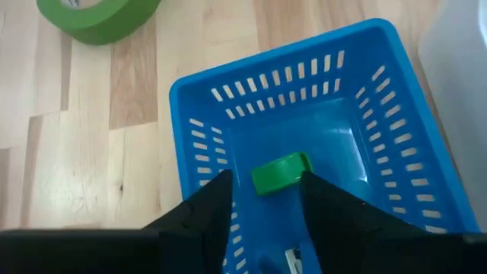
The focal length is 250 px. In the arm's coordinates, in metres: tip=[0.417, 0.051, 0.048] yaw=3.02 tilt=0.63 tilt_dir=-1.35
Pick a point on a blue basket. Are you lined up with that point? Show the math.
Blue basket: pixel (190, 106)
Going straight down, the gripper lands at: (277, 184)
Gap right in the picture: about -0.043 m
Gap up in the picture: about 0.040 m
Picture right, in the arm's axes = (cos(yaw), sin(yaw)) = (cos(3.02), sin(3.02)) = (-0.993, 0.121)
Picture up, in the arm's axes = (-sin(yaw), cos(yaw)) = (-0.121, -0.993)
Move = gap right * picture right + gap up * picture up = -0.043 * (-0.993, 0.121) + 0.040 * (-0.121, -0.993) = (0.038, -0.045) m
Target = tip + move = (0.417, 0.051) + (0.038, -0.045) = (0.455, 0.006) m
Distance to move = sqrt(0.038^2 + (-0.045)^2) = 0.059 m
Lined up (within 0.02 m)? 0.059 >= 0.02, so no
